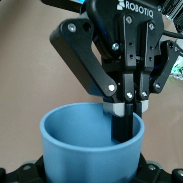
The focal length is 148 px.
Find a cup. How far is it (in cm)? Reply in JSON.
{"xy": [92, 144], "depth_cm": 16.7}
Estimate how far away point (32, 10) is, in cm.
79.8
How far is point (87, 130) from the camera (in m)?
0.16
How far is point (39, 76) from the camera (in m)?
0.60
